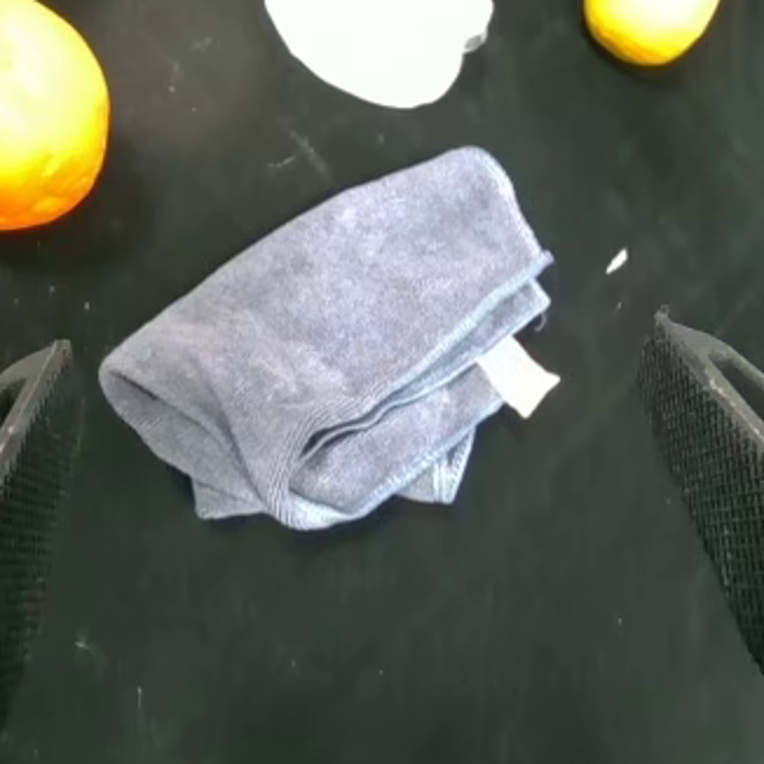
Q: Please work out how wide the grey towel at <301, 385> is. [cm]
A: The grey towel at <301, 385>: about 12.0 centimeters.
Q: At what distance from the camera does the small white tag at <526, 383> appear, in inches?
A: Around 11.9 inches.
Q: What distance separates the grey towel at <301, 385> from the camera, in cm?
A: Maybe 25.3 centimeters.
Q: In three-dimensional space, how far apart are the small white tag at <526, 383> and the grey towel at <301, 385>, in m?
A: Approximately 0.102 meters.
